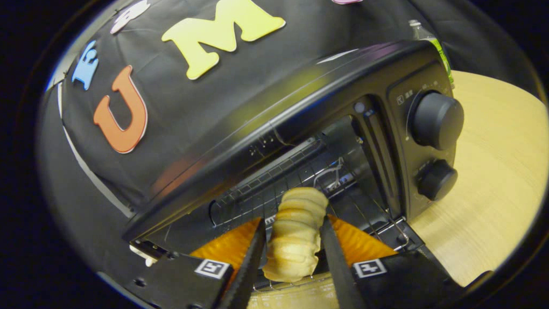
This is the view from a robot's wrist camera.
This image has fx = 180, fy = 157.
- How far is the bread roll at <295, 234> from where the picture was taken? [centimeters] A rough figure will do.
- Roughly 11cm from the viewpoint.
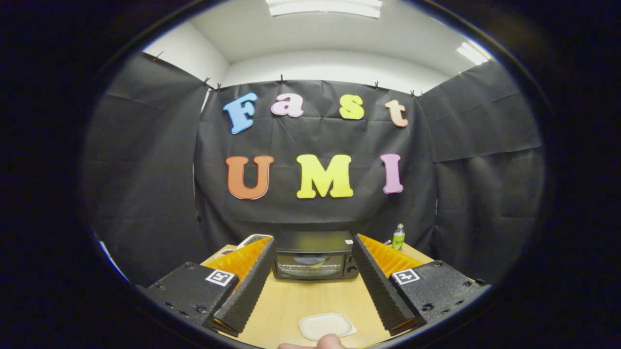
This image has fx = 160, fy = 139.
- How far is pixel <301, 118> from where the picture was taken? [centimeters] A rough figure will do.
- Roughly 104cm from the viewpoint.
